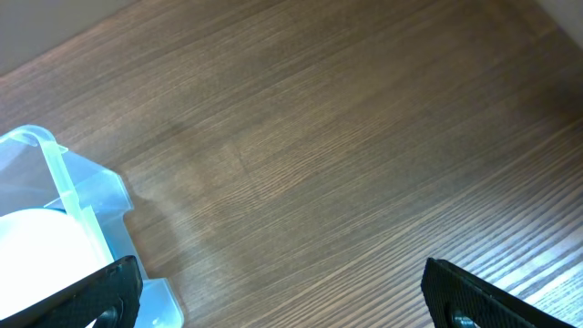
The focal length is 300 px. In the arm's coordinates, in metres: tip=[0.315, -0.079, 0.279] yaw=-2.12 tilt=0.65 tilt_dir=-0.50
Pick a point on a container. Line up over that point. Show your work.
Container: pixel (59, 189)
Spot straight below the gripper: (297, 240)
Offset right in the picture ≈ -0.221 m
Offset up in the picture ≈ 0.047 m
Picture right, in the arm's axes = (cos(yaw), sin(yaw)) = (cos(-2.12), sin(-2.12)) = (-0.522, -0.853)
Picture up, in the arm's axes = (-sin(yaw), cos(yaw)) = (0.853, -0.522)
Move = offset right × picture right + offset up × picture up = -0.221 × (-0.522, -0.853) + 0.047 × (0.853, -0.522) = (0.155, 0.164) m
New position = tip + move = (0.315, -0.079) + (0.155, 0.164) = (0.470, 0.085) m
Length of the move = √(0.155² + 0.164²) = 0.226 m
Lined up to begin with (within 0.02 m)? 0.226 ≥ 0.02, so no
